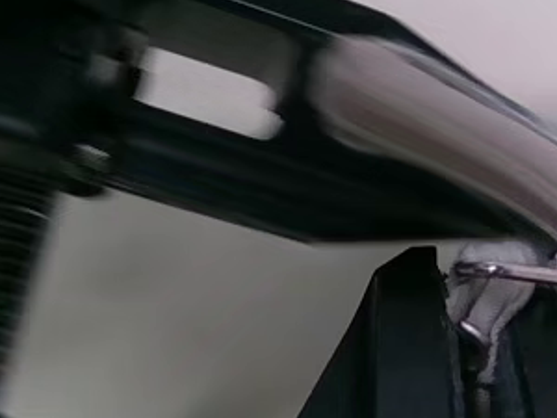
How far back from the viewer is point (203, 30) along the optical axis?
0.088 meters

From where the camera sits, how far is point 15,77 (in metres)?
0.078

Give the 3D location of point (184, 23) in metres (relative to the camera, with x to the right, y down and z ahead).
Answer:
(-0.011, -0.022, 0.089)

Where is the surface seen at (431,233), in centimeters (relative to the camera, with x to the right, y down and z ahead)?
(1.9, 0.3, 8.8)

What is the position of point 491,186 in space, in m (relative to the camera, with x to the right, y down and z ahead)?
(0.023, -0.002, 0.077)

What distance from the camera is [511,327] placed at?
0.069 metres

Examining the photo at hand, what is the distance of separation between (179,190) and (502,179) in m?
0.038

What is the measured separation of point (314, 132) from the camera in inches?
3.42

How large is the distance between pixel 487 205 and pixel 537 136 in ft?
0.034

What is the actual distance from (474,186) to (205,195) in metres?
0.032

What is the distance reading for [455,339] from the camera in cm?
7.2

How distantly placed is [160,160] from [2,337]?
35 mm

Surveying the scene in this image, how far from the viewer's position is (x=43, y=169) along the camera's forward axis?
0.280ft

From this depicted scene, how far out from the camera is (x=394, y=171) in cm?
8.7

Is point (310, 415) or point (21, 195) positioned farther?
point (21, 195)

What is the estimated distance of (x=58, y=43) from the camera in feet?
0.263

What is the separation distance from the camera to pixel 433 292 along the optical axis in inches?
2.88

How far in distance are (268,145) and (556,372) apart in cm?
4.2

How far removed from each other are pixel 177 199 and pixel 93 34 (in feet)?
0.070
